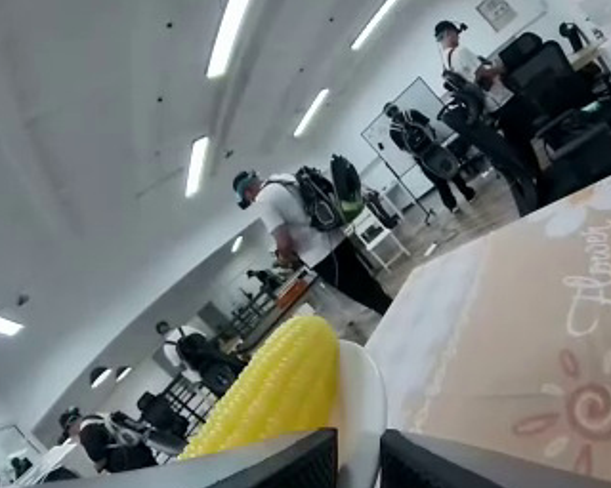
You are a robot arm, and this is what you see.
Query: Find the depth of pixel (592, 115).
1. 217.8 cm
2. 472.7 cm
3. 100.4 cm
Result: 3
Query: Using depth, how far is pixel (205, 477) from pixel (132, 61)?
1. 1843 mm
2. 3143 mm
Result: 2
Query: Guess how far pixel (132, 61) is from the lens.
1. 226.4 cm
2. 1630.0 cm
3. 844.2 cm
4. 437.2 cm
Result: 1
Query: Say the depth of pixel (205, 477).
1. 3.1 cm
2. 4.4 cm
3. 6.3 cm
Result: 3
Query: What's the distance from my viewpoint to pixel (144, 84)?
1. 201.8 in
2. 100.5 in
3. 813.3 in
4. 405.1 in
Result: 2
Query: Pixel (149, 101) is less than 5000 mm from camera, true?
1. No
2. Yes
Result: 2
